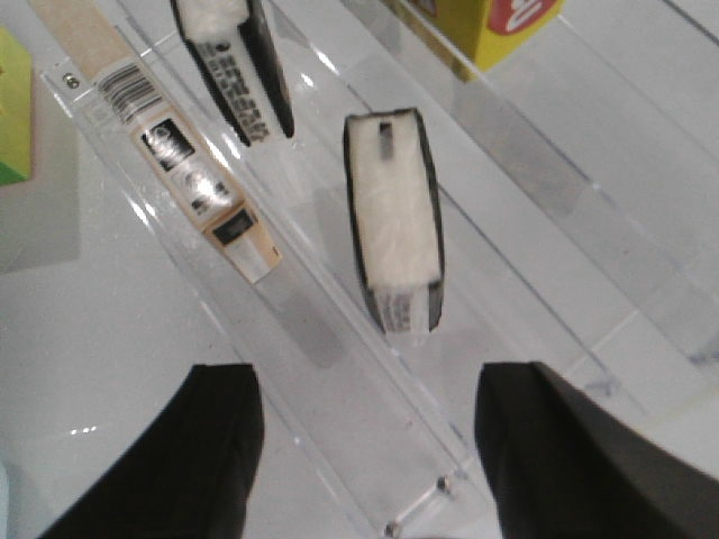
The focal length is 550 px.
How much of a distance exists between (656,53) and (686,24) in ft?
0.10

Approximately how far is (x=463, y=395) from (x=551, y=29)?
23.2 cm

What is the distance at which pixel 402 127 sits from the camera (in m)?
0.16

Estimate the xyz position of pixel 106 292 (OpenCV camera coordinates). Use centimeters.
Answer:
(-14.1, 2.0, 31.4)

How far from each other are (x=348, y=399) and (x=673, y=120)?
0.805 feet

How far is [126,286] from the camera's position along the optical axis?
1.032ft

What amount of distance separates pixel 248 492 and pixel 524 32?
14.7 cm

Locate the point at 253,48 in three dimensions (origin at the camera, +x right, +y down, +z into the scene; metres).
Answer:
(-0.036, -0.073, 0.195)

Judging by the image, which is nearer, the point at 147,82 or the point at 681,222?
the point at 147,82

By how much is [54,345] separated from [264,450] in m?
0.13

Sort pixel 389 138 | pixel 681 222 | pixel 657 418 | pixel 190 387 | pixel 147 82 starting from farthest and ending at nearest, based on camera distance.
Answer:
pixel 681 222
pixel 657 418
pixel 147 82
pixel 389 138
pixel 190 387

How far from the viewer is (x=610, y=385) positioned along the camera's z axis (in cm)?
28.3

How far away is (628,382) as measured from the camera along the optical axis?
28.4 centimetres

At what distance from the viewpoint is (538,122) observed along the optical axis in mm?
330

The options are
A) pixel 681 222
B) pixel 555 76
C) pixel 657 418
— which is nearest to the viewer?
pixel 657 418

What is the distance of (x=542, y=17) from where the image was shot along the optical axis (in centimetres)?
16.8

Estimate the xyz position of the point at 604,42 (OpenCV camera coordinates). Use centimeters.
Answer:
(15.3, -13.2, 34.4)

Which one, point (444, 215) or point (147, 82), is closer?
point (147, 82)

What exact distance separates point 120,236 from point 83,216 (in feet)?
0.09

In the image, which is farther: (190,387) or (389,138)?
(389,138)

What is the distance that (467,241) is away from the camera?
1.018 ft

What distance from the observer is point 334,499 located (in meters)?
0.28

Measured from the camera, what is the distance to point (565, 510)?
7.5cm
